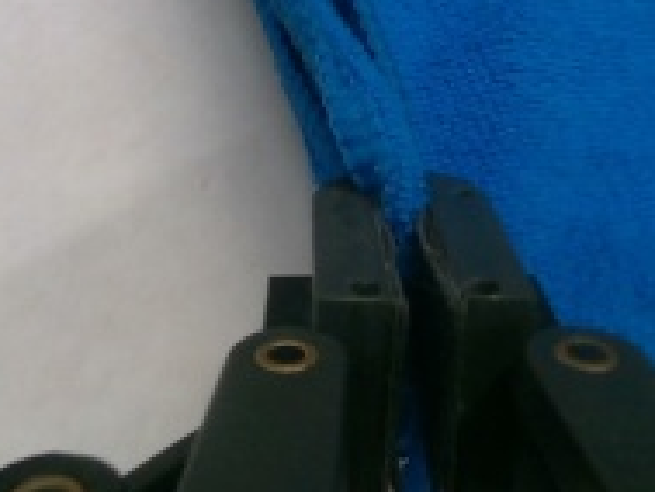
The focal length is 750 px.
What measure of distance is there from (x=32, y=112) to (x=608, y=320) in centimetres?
9.7

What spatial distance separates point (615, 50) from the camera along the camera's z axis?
0.144 meters

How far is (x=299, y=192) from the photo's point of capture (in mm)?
130

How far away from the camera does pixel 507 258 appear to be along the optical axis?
8.2 cm

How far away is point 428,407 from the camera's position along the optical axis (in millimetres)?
87

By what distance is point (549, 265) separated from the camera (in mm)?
117

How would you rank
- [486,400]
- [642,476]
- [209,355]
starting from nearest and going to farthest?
[642,476]
[486,400]
[209,355]

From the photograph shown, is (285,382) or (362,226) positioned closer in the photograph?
(285,382)

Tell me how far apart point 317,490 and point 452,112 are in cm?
8.4

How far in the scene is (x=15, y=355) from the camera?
4.34 inches

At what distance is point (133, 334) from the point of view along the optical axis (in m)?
0.115

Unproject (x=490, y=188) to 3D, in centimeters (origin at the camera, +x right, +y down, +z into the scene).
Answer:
(2.6, -0.9, 12.1)

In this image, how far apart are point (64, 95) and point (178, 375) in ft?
0.168

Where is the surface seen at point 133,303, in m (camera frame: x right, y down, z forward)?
(-0.030, 0.009, 0.117)

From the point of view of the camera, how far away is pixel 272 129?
0.133 meters

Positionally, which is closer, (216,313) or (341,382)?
(341,382)

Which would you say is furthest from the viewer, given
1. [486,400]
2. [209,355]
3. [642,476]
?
[209,355]

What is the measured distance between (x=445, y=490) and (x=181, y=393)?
46 mm

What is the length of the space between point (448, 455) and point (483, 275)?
0.020 m

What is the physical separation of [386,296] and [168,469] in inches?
1.04

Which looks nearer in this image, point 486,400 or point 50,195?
point 486,400

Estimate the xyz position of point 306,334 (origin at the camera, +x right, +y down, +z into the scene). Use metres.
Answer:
(-0.002, 0.008, 0.074)

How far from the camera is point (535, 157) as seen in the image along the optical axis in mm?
126
